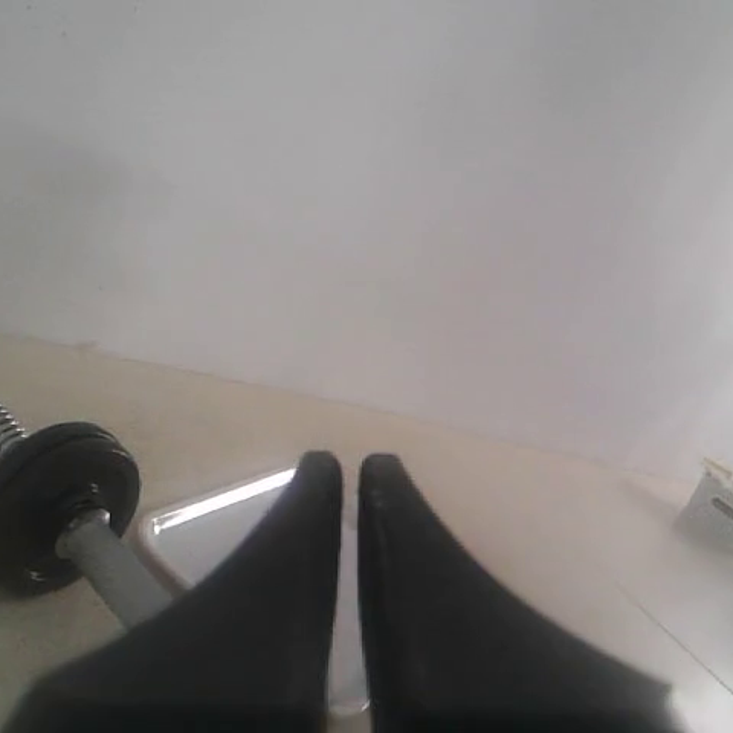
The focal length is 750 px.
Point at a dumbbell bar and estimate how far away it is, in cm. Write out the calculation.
Location: (55, 503)
Opposite edges: (49, 591), (88, 423)
Size in pixels = √((88 − 49)² + (591 − 423)²) = 172 px
True size ≈ 9.4 cm
Depth = focal length × true size ÷ size in pixels = 750 × 9.4 ÷ 172 = 41.0 cm
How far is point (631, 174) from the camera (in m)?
1.074
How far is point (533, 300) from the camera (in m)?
1.102
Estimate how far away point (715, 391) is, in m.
1.576
